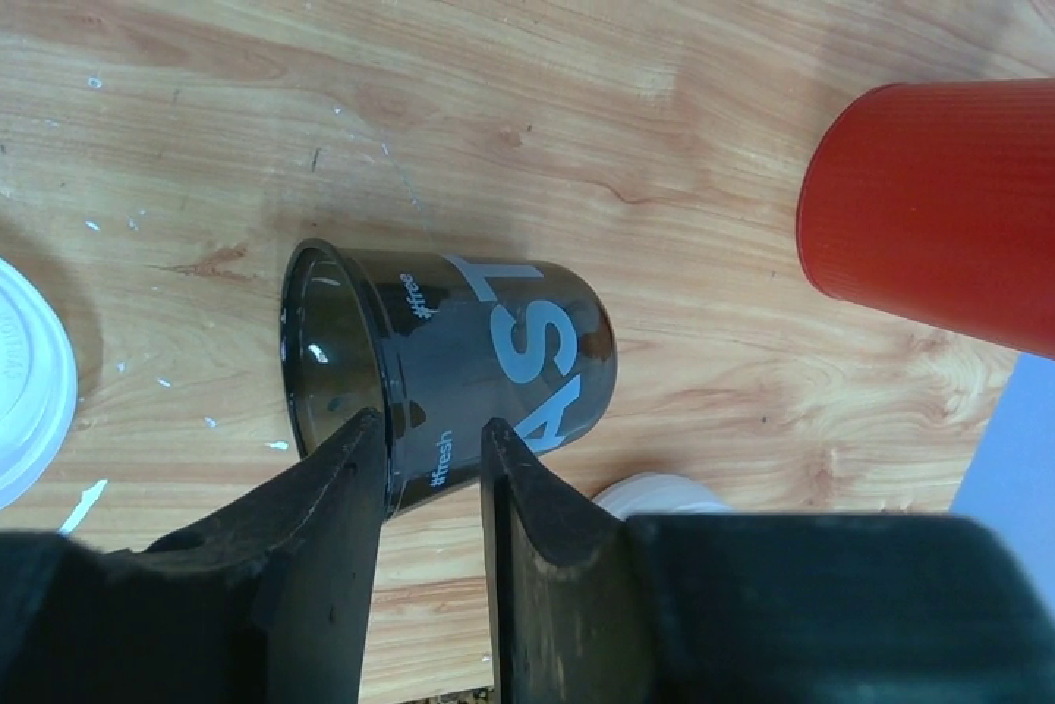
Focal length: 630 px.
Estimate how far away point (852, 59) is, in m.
0.28
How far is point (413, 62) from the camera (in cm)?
20.8
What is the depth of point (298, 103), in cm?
19.8
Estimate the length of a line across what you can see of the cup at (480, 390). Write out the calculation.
Real size: about 11.2 cm
Endpoints: (284, 371), (607, 403)
Size in the image = sqrt((607 - 284)^2 + (403 - 371)^2) = 325 px
